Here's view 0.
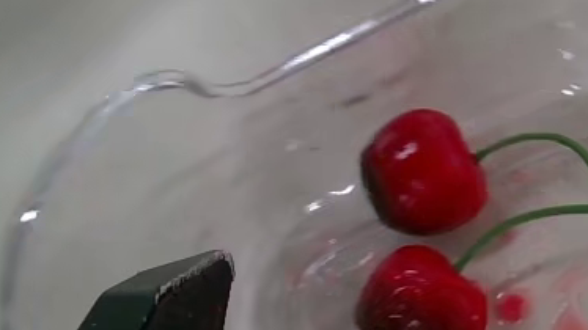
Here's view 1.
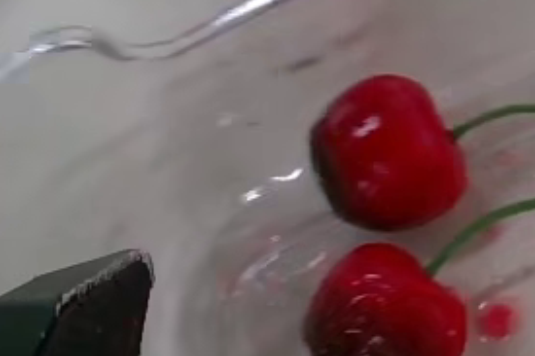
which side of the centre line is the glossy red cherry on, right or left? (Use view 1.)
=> Right.
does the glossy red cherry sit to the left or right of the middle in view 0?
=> Right.
